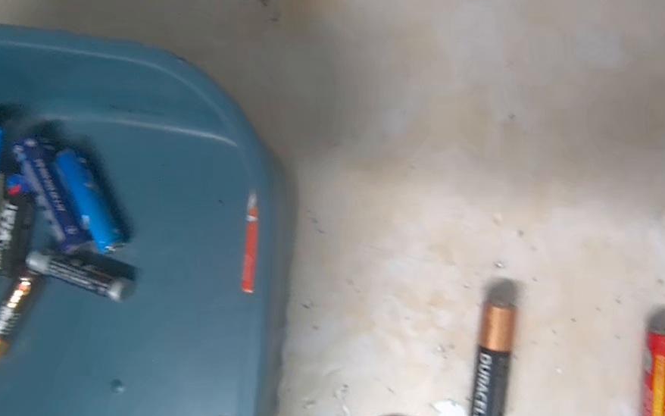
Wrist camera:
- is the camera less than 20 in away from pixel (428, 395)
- yes
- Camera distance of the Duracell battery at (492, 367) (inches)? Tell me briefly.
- From where the picture was taken, the Duracell battery at (492, 367) is about 7.4 in away.
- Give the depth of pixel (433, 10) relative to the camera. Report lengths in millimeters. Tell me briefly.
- The range from the camera to pixel (433, 10) is 207 mm.
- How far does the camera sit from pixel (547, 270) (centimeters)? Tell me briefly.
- Pixel (547, 270) sits 19.7 cm from the camera.
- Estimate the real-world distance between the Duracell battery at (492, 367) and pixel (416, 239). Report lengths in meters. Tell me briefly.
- The estimated distance from pixel (416, 239) to the Duracell battery at (492, 367) is 0.055 m.
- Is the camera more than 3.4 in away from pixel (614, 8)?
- yes
